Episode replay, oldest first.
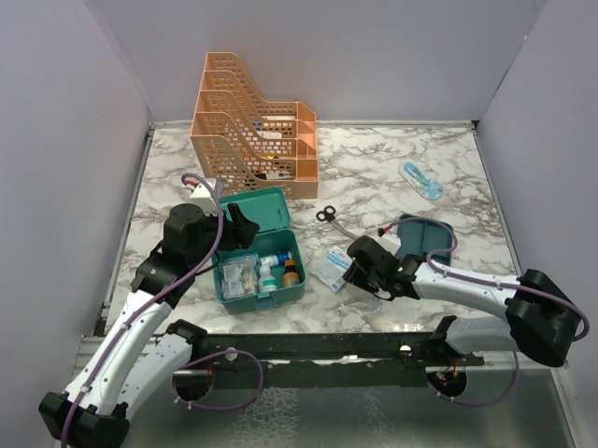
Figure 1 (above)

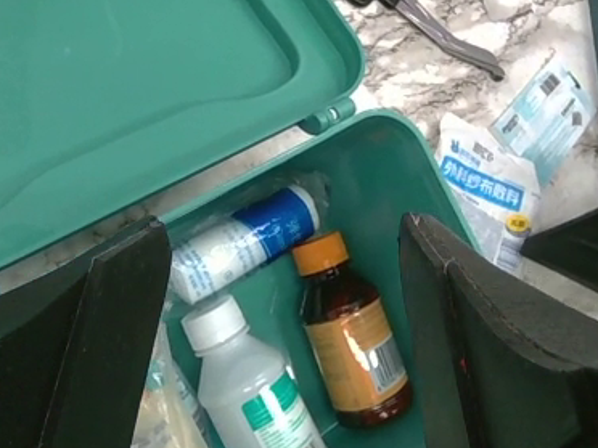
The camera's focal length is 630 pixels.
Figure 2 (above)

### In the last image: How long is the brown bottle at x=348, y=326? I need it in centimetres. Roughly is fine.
Physically, the brown bottle at x=348, y=326 is about 10 centimeters in length.

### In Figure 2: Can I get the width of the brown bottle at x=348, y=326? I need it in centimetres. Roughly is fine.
Edge to edge, the brown bottle at x=348, y=326 spans 4 centimeters.

